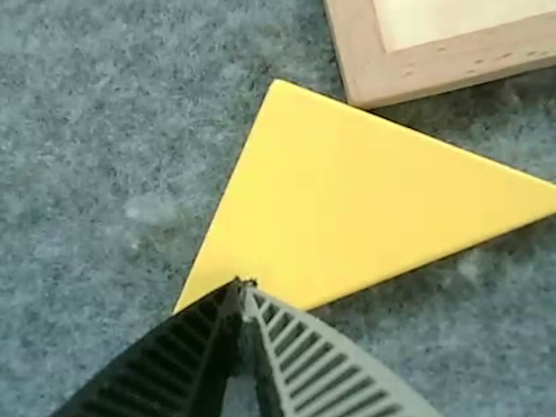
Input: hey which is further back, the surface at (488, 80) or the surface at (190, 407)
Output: The surface at (488, 80)
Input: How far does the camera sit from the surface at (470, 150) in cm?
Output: 12.8 cm
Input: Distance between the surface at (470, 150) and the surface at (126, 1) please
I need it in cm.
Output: 8.6 cm
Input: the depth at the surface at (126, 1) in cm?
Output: 13.9 cm
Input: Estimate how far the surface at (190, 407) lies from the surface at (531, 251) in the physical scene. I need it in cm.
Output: 7.8 cm
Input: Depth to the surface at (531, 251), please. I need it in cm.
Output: 12.5 cm
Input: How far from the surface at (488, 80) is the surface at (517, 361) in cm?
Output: 5.9 cm
